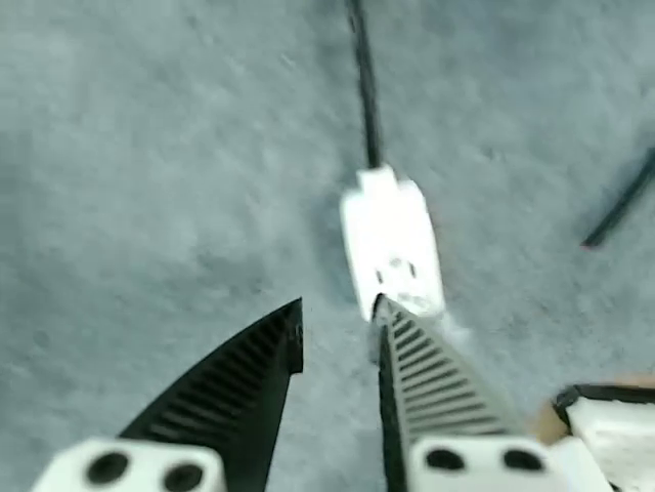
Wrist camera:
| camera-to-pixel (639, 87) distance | 6 inches |
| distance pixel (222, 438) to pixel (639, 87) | 7 inches |
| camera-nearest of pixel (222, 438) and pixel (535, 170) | Pixel (222, 438) |
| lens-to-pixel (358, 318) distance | 8 inches |
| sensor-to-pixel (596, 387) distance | 8 inches |
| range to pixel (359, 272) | 7 inches |
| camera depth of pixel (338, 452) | 9 inches |
